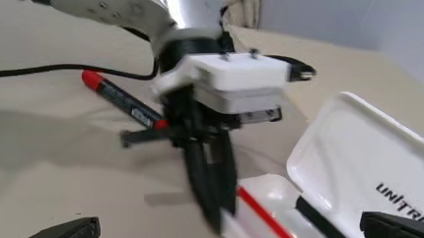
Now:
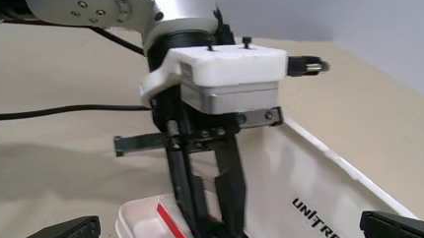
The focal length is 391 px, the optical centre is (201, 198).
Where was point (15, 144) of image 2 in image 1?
[17, 112]
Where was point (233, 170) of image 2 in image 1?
moved
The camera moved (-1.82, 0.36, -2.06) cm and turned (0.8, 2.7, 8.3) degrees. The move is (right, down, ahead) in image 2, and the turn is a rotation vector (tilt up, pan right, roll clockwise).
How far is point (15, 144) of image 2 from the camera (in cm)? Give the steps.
Match in image 1: (17, 112)
Lens distortion: small
Without the rotation = (17, 112) rotated by (-0.8, -2.7, -8.3) degrees = (-16, 145)
Parallax in x = -16 − 15 = -31 px
Pixels from centre = -16 − 201 = -217 px
Depth = (focal length × move right − pixels from centre × move ahead) ÷ parallax = (391 × (-1.82) − (-217) × (-2.06)) ÷ (-31) = (-711.62 − 447.02) ÷ (-31) = -1158.64 ÷ (-31) = 37.4 cm
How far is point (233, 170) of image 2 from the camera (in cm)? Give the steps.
Match in image 1: it moved, so can't triangulate
Estimated depth ≈ 25.0 cm
